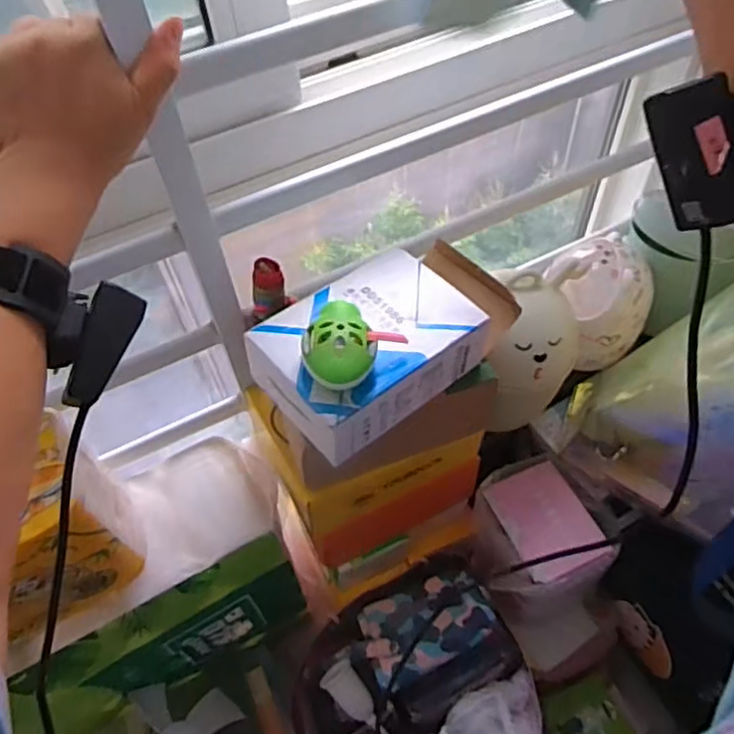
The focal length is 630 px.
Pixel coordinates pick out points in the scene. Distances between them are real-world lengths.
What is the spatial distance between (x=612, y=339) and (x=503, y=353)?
0.600 feet

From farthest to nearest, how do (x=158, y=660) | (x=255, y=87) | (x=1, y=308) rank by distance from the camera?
(x=158, y=660)
(x=255, y=87)
(x=1, y=308)

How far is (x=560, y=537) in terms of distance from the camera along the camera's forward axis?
66.6 cm

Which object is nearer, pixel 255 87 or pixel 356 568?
pixel 255 87

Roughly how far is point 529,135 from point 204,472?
1.941 ft

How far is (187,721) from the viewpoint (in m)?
0.70

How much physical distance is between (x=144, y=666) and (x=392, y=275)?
47.4cm

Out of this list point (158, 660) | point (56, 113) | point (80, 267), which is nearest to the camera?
point (56, 113)

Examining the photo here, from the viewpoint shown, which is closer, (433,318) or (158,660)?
(433,318)

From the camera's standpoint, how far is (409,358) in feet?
1.58

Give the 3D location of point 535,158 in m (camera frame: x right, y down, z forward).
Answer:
(0.224, -0.277, 0.842)

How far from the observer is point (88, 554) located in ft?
1.62

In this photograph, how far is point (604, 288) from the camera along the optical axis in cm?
67.8

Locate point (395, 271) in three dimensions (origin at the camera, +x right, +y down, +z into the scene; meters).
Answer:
(0.024, -0.082, 0.541)

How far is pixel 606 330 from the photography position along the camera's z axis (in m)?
0.70

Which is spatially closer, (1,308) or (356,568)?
(1,308)

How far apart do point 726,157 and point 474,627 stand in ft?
1.66

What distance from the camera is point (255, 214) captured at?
1.654 ft

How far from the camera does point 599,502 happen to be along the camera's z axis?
2.290ft

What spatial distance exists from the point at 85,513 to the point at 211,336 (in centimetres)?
18.1

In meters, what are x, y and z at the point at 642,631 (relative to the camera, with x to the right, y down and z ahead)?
(0.322, 0.310, 0.742)

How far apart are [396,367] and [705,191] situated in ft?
0.79

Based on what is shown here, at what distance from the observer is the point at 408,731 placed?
2.176 ft
